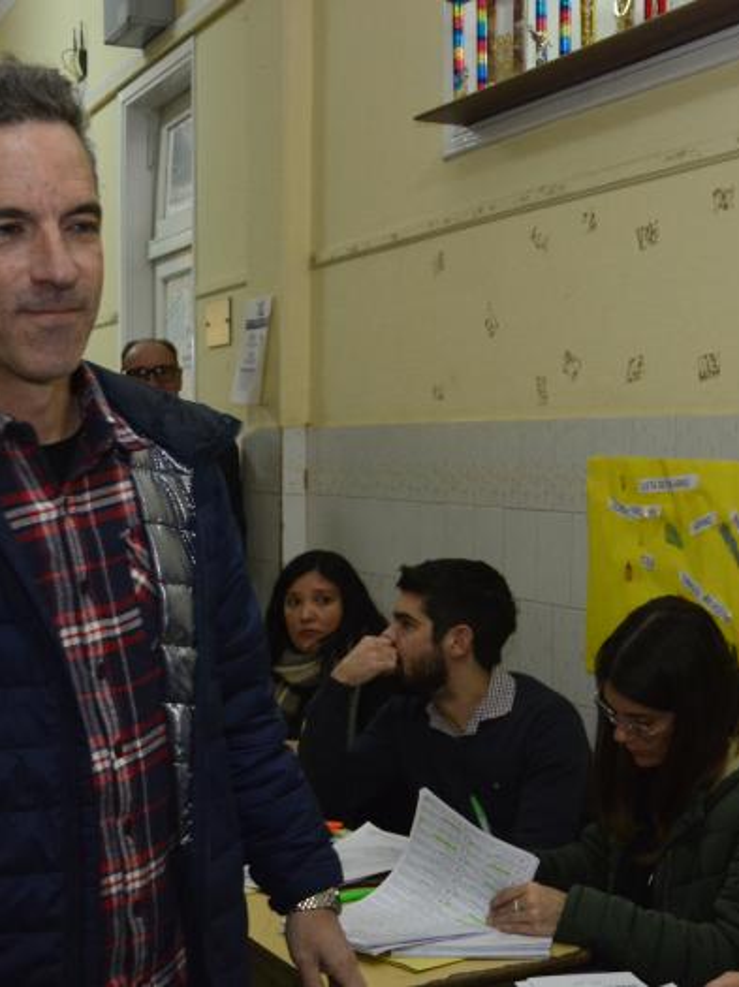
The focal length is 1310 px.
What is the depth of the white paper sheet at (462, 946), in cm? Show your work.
Edge pixels: (394, 951), (550, 950)
Physical size ≈ 23.1 cm
Size in the image = √((550 − 394)² + (951 − 950)²) = 156 px
Distance = focal length × physical size / size in the image = 1310 × 23.1 / 156 = 194.0 cm
